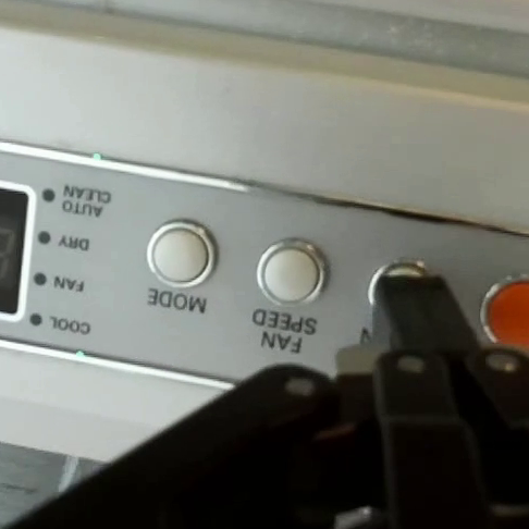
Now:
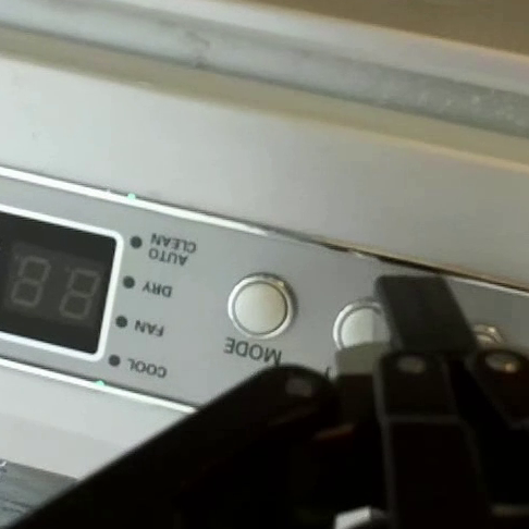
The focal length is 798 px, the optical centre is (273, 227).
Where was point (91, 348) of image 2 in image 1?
[12, 309]
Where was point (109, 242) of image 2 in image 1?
[20, 197]
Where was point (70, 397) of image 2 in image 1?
out of view
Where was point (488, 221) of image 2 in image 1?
[408, 153]
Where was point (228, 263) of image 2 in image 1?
[144, 212]
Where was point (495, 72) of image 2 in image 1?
out of view
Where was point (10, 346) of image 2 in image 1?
out of view
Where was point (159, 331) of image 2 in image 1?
[79, 286]
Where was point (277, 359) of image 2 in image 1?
[202, 308]
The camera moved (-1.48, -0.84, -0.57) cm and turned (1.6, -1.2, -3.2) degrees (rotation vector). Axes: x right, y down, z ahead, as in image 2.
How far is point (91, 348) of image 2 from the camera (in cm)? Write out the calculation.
Match in image 1: (12, 309)
Lens distortion: small
Without the rotation = (12, 309) rotated by (-1.6, 1.2, 3.2) degrees = (25, 317)
Parallax in x = 25 - 91 = -66 px
Pixels from centre = 25 - 273 = -248 px
Depth = (focal length * move right - pixels from centre * move ahead) / parallax = (798 * (-1.48) - (-248) * (-0.57)) / (-66) = (-1181.04 - 141.36) / (-66) = -1322.4 / (-66) = 20.0 cm
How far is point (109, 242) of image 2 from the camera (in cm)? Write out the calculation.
Match in image 1: (20, 197)
Lens distortion: small
Without the rotation = (20, 197) rotated by (-1.6, 1.2, 3.2) degrees = (40, 206)
Parallax in x = 40 - 109 = -69 px
Pixels from centre = 40 - 273 = -233 px
Depth = (focal length * move right - pixels from centre * move ahead) / parallax = (798 * (-1.48) - (-233) * (-0.57)) / (-69) = (-1181.04 - 132.81) / (-69) = -1313.85 / (-69) = 19.0 cm
